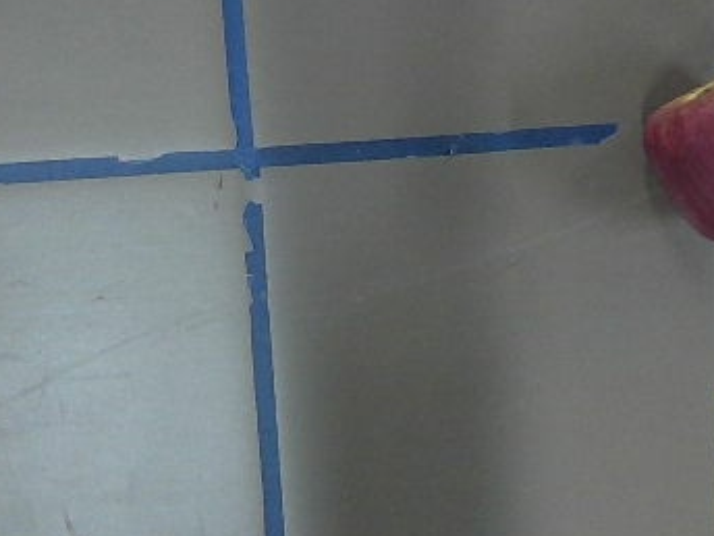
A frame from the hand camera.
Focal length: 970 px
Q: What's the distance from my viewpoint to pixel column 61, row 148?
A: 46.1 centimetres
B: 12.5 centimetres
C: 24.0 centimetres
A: A
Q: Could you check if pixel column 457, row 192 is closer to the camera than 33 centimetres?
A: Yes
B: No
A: B
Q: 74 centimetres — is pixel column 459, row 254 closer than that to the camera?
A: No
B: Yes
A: B
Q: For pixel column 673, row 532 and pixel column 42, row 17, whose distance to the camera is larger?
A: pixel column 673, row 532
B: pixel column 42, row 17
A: A
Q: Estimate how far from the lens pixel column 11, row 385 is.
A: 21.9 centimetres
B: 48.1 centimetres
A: B
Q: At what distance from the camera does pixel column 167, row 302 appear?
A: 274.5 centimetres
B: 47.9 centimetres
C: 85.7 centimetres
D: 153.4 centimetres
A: B
